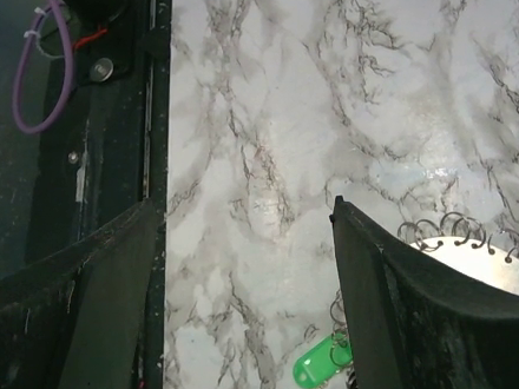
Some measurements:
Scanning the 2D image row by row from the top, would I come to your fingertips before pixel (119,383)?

yes

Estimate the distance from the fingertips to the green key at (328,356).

226 mm

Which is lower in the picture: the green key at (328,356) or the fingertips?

the green key at (328,356)

